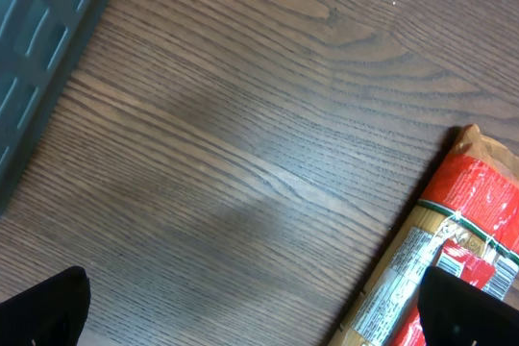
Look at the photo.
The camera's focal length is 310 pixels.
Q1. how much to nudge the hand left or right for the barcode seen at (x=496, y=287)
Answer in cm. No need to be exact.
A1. Right: 16cm

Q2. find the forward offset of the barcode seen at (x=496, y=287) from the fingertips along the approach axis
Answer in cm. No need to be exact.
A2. Roughly 8cm

